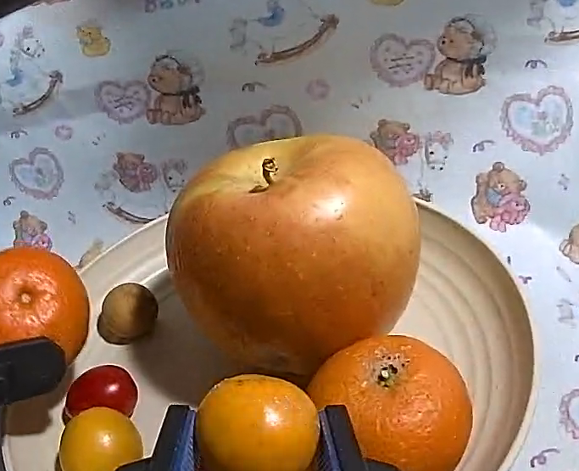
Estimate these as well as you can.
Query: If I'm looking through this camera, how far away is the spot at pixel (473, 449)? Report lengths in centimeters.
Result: Around 14.1 centimeters.
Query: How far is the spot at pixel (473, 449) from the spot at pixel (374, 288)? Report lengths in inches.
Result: Around 2.3 inches.
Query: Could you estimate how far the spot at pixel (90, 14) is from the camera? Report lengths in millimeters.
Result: Around 215 millimeters.
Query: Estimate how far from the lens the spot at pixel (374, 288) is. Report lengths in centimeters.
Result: Around 15.1 centimeters.
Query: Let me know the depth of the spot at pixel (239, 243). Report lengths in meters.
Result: Around 0.146 meters.
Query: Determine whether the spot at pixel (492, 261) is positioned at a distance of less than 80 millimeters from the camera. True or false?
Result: False.
